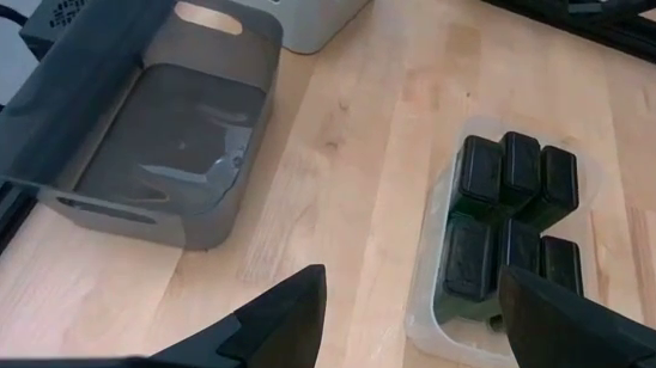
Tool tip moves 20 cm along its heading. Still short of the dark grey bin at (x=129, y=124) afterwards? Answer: yes
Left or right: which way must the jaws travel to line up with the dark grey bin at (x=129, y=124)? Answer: left
